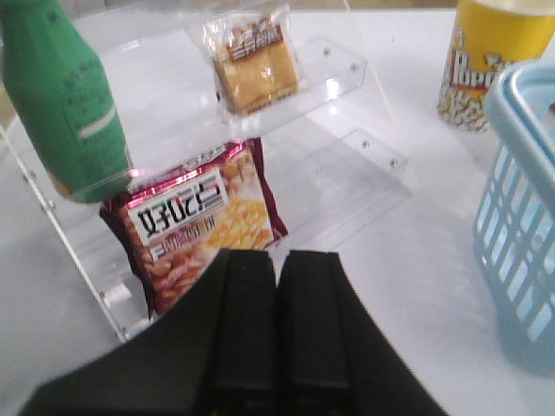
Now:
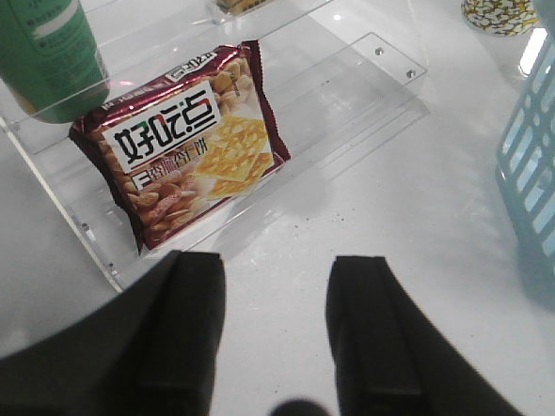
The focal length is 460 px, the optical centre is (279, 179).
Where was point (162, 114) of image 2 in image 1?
[178, 195]
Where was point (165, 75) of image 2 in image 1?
[182, 166]
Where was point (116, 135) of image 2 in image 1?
[138, 213]
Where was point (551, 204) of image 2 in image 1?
[519, 273]
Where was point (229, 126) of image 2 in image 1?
[234, 206]
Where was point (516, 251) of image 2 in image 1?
[496, 319]
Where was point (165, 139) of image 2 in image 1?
[179, 216]
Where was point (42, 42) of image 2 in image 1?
[85, 141]
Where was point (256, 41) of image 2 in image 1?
[259, 138]
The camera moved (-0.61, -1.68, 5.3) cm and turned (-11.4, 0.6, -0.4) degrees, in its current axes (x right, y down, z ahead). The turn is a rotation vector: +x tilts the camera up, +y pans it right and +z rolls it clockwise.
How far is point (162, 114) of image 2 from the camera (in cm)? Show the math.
Same point in image 1: (178, 195)
Lens distortion: small
Without the rotation = (178, 195) rotated by (11.4, -0.6, 0.4) degrees = (172, 102)
Shift in y = 102 - 114 = -12 px
Pixels from centre = 102 - 179 = -77 px
Depth = (focal length * move down - pixels from centre * move ahead) / shift = (460 * (-1.68) - (-77) * 5.3) / (-12) = (-772.8 - (-408.1)) / (-12) = -364.7 / (-12) = 30.4 cm
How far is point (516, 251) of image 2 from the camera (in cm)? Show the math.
Same point in image 1: (496, 319)
Lens distortion: small
Without the rotation = (496, 319) rotated by (11.4, -0.6, 0.4) degrees = (481, 225)
Shift in x = 481 - 516 = -35 px
Pixels from centre = 481 - 279 = 202 px
Depth = (focal length * move right - pixels from centre * move ahead) / shift = (460 * (-0.61) - 202 * 5.3) / (-35) = (-280.6 - 1070.6) / (-35) = -1351.2 / (-35) = 38.6 cm
